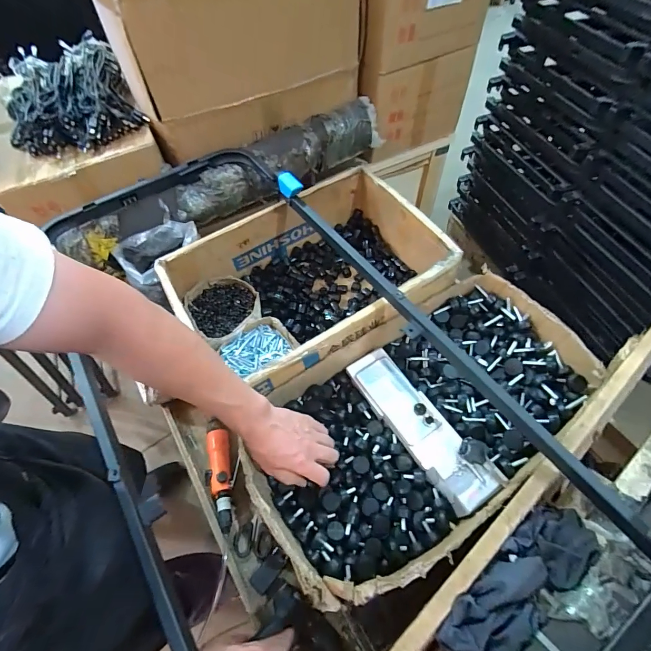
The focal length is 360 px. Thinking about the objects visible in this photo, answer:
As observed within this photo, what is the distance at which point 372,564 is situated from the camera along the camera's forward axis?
0.531 metres

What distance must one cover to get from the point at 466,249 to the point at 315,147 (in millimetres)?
1047

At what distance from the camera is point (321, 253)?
91.7cm

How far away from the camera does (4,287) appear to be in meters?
0.278

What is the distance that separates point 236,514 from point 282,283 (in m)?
0.496

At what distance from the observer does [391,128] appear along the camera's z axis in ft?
3.602

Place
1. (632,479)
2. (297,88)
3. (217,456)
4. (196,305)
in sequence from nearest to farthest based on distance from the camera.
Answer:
(632,479) < (217,456) < (196,305) < (297,88)

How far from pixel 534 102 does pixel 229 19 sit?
1.049m

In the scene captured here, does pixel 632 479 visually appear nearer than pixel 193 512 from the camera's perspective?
Yes

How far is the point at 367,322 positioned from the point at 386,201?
12.34 inches

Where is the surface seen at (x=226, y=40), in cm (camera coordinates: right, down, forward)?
(-23.3, -66.9, 85.0)

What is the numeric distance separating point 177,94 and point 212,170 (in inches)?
14.92

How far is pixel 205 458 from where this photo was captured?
73.0cm

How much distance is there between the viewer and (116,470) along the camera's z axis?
0.468m

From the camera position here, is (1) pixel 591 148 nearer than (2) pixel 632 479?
No

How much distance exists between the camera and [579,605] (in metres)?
0.408

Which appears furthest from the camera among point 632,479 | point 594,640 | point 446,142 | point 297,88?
point 446,142

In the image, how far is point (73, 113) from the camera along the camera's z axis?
818 mm

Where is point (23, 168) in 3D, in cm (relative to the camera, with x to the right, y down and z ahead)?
(-66.0, -34.4, 79.2)

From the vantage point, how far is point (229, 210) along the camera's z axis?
910 millimetres

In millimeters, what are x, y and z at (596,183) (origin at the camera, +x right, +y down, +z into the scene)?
(798, -419, 1066)

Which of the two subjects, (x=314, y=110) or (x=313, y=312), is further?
(x=314, y=110)

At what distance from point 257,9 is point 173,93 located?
1.268 feet
